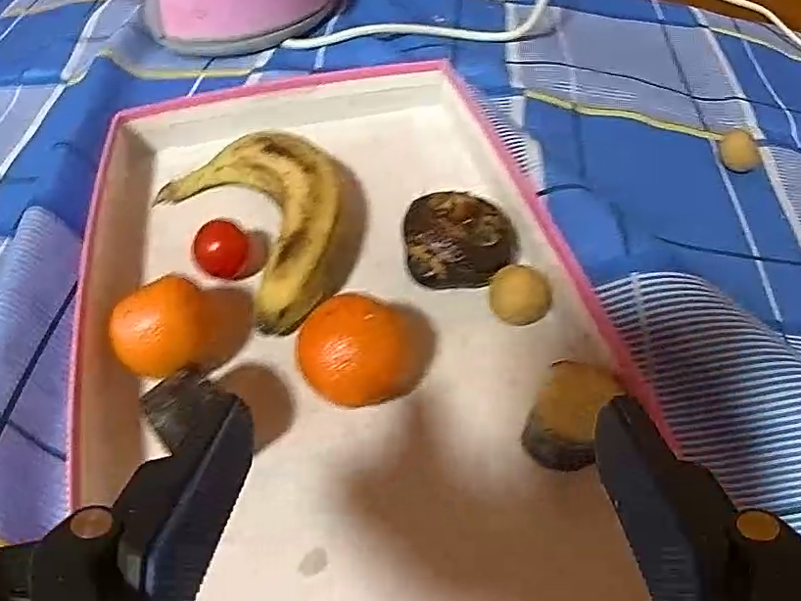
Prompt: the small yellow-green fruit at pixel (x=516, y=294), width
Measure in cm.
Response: ~2.5 centimeters.

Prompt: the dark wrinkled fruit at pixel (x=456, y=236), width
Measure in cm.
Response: ~4.5 centimeters.

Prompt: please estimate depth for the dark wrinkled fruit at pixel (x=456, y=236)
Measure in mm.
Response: ~239 millimeters.

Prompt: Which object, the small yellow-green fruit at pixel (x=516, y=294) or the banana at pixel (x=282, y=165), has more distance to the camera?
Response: The banana.

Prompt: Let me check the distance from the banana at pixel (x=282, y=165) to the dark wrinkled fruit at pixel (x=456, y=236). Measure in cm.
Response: ~8.7 centimeters.

